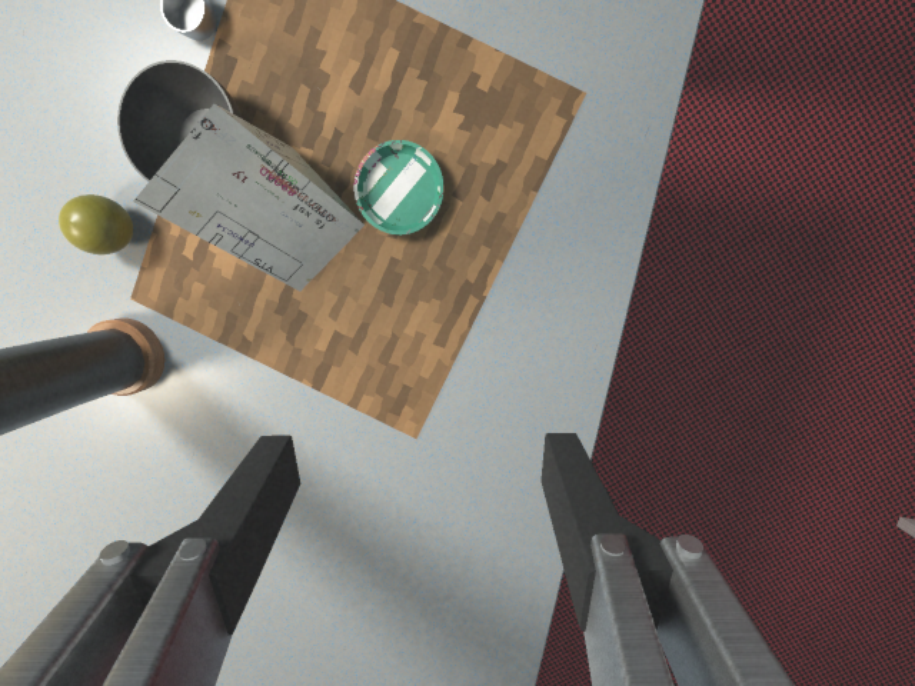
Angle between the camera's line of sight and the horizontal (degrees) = 79
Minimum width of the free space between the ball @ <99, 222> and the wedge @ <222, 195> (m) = 0.100
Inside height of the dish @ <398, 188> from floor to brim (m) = 0.013
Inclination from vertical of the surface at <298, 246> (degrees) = 39
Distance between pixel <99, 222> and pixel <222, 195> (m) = 0.170
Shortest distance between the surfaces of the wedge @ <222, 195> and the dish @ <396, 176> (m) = 0.010
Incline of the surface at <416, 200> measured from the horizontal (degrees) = 0
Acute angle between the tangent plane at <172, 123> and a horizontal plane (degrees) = 41
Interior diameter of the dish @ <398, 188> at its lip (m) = 0.085
